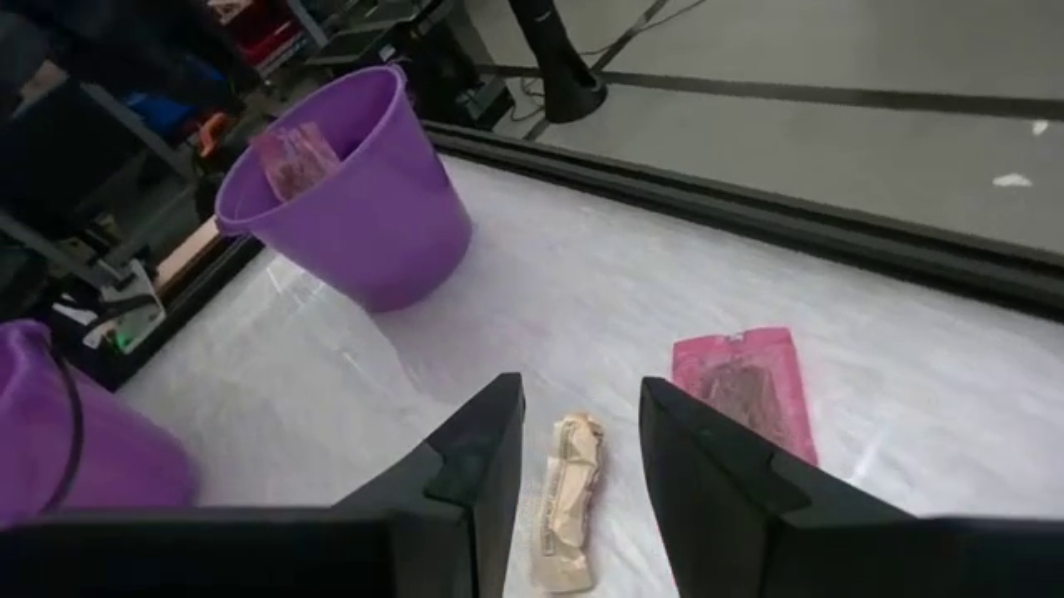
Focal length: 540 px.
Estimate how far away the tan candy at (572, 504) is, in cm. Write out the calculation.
True size ≈ 2.3 cm
Opposite edges: (541, 501), (592, 506)
Apparent size = √((592 − 541)² + (506 − 501)²) = 51 px
Depth = focal length × true size / apparent size = 540 × 2.3 / 51 = 24.4 cm
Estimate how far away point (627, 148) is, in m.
1.769
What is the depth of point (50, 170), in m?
2.421
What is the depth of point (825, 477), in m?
0.066
